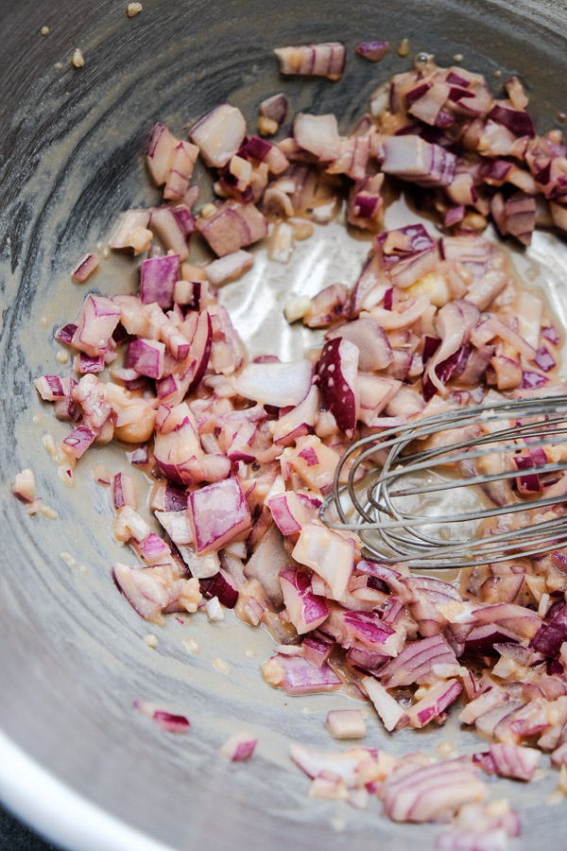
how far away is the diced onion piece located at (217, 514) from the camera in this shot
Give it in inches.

Around 7.9 inches.

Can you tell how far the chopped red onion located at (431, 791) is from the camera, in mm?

172 millimeters, roughly.

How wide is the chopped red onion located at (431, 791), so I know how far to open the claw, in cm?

Probably around 0.9 centimeters.

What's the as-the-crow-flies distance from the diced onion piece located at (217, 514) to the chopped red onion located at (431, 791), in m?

It's about 0.061 meters.

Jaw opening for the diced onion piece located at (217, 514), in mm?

12 millimeters wide.

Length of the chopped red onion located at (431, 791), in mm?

I'd put the chopped red onion located at (431, 791) at 16 millimeters.

